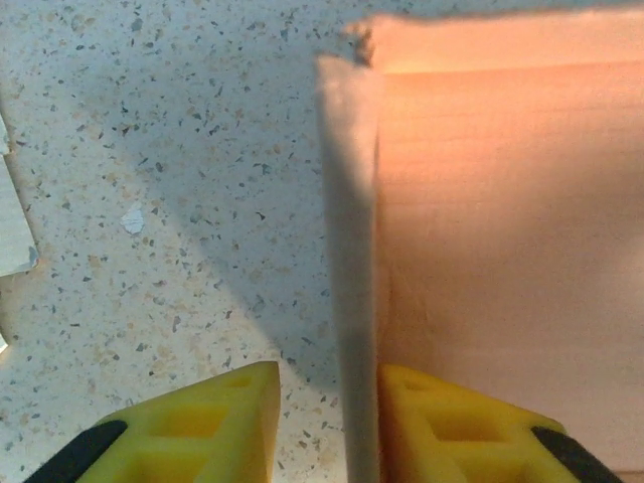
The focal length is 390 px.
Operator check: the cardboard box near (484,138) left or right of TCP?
right
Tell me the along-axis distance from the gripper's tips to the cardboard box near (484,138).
about 40 mm
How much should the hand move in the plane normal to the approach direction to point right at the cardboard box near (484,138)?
42 mm right, then 50 mm up
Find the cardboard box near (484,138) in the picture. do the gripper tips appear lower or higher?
lower
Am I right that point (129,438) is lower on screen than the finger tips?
yes
